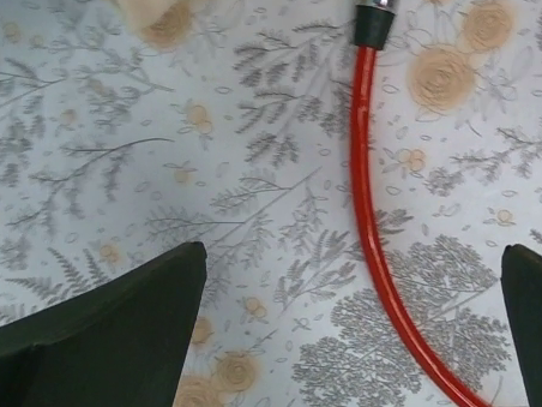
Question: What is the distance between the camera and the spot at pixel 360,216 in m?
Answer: 0.316 m

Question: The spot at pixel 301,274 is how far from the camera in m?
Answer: 0.343 m

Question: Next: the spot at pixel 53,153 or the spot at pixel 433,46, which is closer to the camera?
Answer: the spot at pixel 433,46

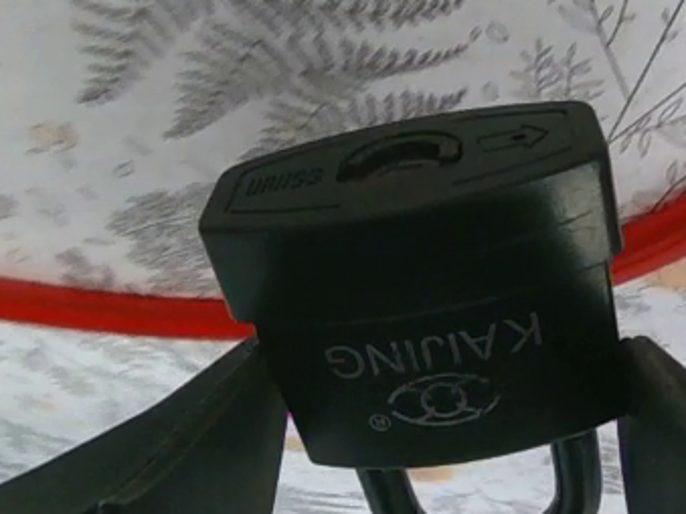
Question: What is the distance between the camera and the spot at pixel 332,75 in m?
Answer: 0.181 m

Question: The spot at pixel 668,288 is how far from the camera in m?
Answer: 0.235 m

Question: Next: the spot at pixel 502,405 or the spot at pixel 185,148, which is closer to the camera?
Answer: the spot at pixel 502,405

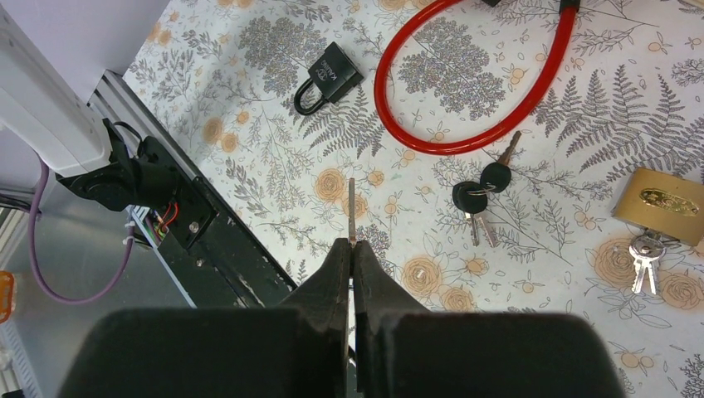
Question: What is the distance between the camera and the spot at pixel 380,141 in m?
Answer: 0.402 m

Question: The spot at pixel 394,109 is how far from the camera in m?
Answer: 0.401 m

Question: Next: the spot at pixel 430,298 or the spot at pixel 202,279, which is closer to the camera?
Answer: the spot at pixel 430,298

